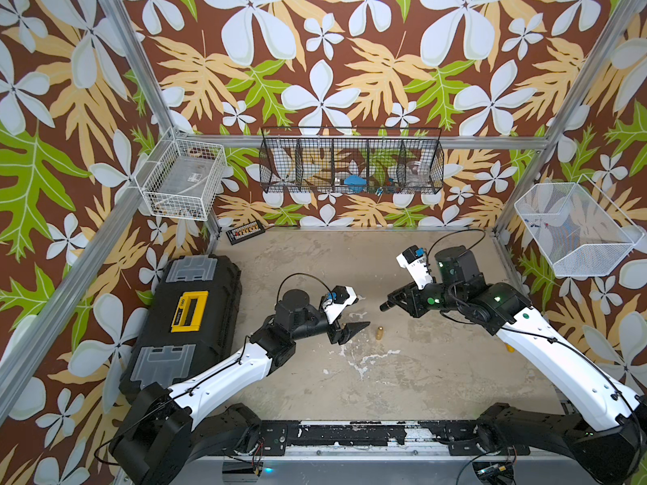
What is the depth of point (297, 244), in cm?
118.9
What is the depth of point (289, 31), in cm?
73.0
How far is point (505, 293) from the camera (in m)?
0.51
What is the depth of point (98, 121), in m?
0.66
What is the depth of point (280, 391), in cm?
83.7
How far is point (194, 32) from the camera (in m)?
0.73
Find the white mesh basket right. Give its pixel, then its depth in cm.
(582, 233), 82.5 cm
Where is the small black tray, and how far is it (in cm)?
(242, 232), 119.2 cm
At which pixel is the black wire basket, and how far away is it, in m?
(316, 160), 0.995 m
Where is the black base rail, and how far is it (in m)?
(461, 437), 0.758 m
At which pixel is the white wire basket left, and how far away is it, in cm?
(182, 181), 86.9 cm
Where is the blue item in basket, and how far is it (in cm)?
(356, 183), 95.6 cm
